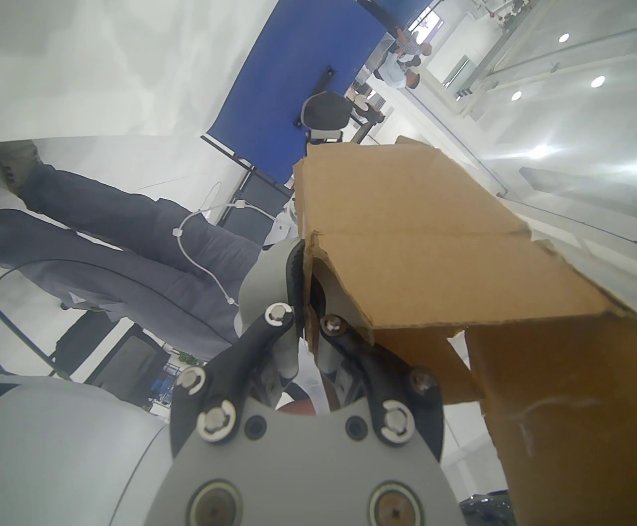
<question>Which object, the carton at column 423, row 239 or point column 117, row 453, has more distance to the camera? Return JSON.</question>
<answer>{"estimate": "point column 117, row 453"}</answer>
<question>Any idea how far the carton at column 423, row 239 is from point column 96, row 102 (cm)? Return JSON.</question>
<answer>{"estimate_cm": 30.4}</answer>
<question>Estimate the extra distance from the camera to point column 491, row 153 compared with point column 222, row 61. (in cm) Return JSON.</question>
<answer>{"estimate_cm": 479.3}</answer>
